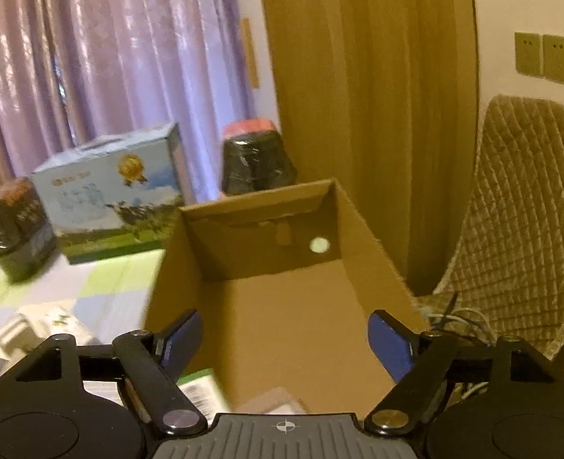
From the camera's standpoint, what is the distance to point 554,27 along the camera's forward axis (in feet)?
1.428

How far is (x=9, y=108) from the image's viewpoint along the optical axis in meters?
1.237

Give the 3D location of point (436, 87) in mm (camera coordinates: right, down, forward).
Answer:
(358, -328, 726)

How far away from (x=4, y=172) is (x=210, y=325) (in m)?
1.590

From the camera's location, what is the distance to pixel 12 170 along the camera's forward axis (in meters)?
1.364

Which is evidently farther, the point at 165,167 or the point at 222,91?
the point at 222,91

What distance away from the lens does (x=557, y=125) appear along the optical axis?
0.472 metres

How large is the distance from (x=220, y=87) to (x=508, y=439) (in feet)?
4.910

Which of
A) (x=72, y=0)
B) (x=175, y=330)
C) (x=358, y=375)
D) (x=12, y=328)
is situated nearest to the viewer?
(x=175, y=330)

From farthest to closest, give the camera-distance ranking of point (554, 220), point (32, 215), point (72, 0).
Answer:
point (72, 0) > point (32, 215) > point (554, 220)

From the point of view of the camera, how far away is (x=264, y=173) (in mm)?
536

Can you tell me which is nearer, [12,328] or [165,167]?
[12,328]

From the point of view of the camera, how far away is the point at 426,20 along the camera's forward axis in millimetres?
647

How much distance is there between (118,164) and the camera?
54.0cm

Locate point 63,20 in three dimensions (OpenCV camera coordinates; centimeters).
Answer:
(-94.6, -90.0, 113.1)

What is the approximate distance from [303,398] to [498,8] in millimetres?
828

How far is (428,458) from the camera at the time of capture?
0.149 feet

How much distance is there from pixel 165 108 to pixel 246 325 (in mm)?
1225

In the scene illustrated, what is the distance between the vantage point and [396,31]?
653 millimetres

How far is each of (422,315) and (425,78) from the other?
68.4 centimetres

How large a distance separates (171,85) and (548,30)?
4.387 feet

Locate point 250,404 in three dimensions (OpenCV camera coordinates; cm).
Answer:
(-3.3, 17.8, 33.1)

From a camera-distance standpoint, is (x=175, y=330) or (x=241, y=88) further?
(x=241, y=88)
